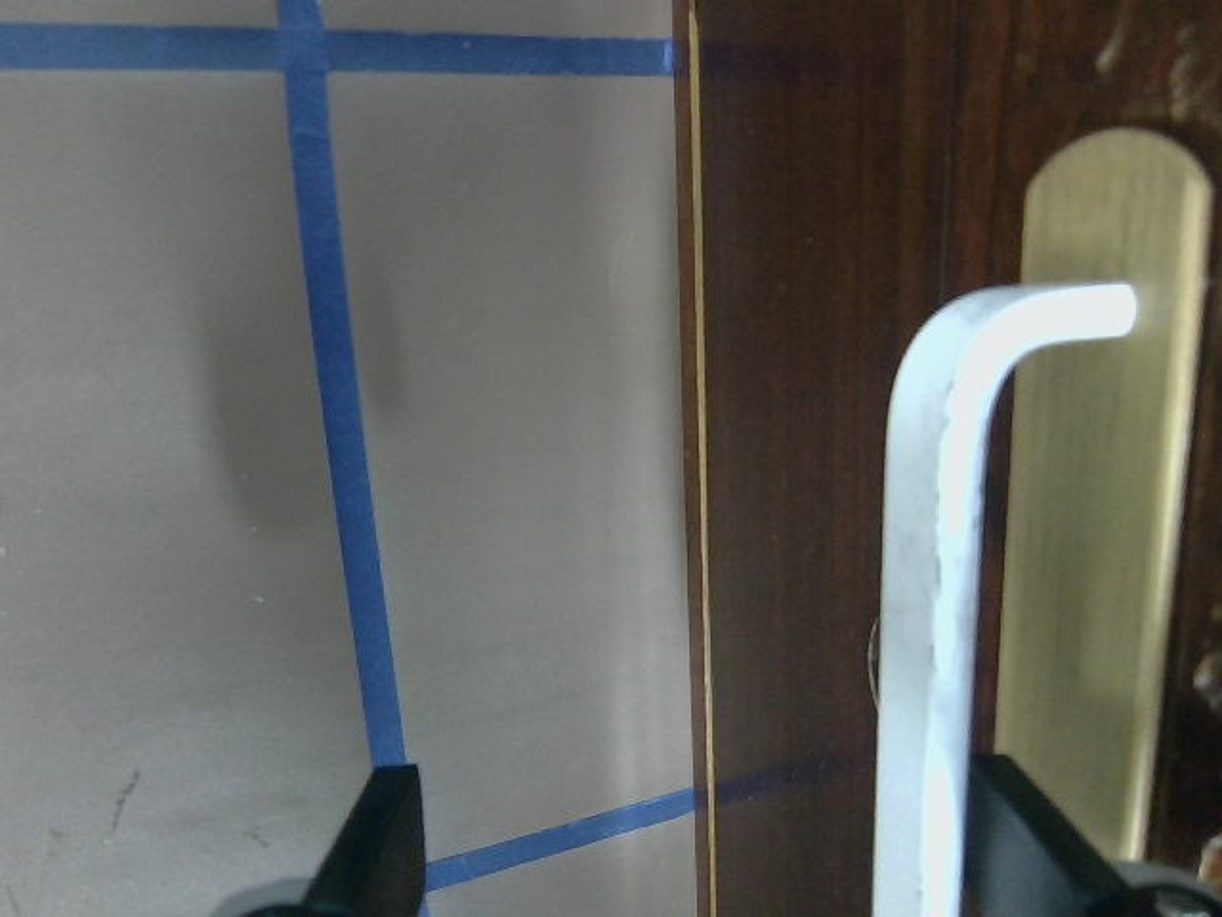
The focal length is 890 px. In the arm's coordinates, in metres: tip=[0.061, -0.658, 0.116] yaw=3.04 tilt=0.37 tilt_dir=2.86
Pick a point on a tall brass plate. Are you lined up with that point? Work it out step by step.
Tall brass plate: at (1108, 476)
Spot straight below the gripper: (517, 587)
Gap right in the image ≈ 0.049 m
Gap up in the image ≈ 0.058 m
Image right, in the arm's axes = (cos(yaw), sin(yaw)) = (cos(3.04), sin(3.04)) = (-0.995, 0.101)
Image up, in the arm's axes = (-sin(yaw), cos(yaw)) = (-0.101, -0.995)
Move = gap right × image right + gap up × image up = 0.049 × (-0.995, 0.101) + 0.058 × (-0.101, -0.995) = (-0.055, -0.053) m
Target = tip + move = (0.061, -0.658) + (-0.055, -0.053) = (0.006, -0.711) m
Length of the move = √((-0.055)² + (-0.053)²) = 0.076 m
Lined up (within 0.02 m)? 0.076 ≥ 0.02, so no
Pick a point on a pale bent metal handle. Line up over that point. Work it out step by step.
Pale bent metal handle: at (936, 574)
Spot straight below the gripper: (517, 587)
Gap right in the image ≈ 0.025 m
Gap up in the image ≈ 0.045 m
Image right, in the arm's axes = (cos(yaw), sin(yaw)) = (cos(3.04), sin(3.04)) = (-0.995, 0.101)
Image up, in the arm's axes = (-sin(yaw), cos(yaw)) = (-0.101, -0.995)
Move = gap right × image right + gap up × image up = 0.025 × (-0.995, 0.101) + 0.045 × (-0.101, -0.995) = (-0.029, -0.042) m
Target = tip + move = (0.061, -0.658) + (-0.029, -0.042) = (0.032, -0.700) m
Length of the move = √((-0.029)² + (-0.042)²) = 0.051 m
Lined up before moving (within 0.02 m)? 0.051 ≥ 0.02, so no
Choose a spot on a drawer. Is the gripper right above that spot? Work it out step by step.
Drawer: at (802, 476)
Spot straight below the gripper: (517, 587)
Gap right in the image ≈ 0.055 m
Gap up in the image ≈ 0.042 m
Image right, in the arm's axes = (cos(yaw), sin(yaw)) = (cos(3.04), sin(3.04)) = (-0.995, 0.101)
Image up, in the arm's axes = (-sin(yaw), cos(yaw)) = (-0.101, -0.995)
Move = gap right × image right + gap up × image up = 0.055 × (-0.995, 0.101) + 0.042 × (-0.101, -0.995) = (-0.059, -0.036) m
Target = tip + move = (0.061, -0.658) + (-0.059, -0.036) = (0.002, -0.694) m
Length of the move = √((-0.059)² + (-0.036)²) = 0.069 m
Lined up (within 0.02 m)? 0.069 ≥ 0.02, so no
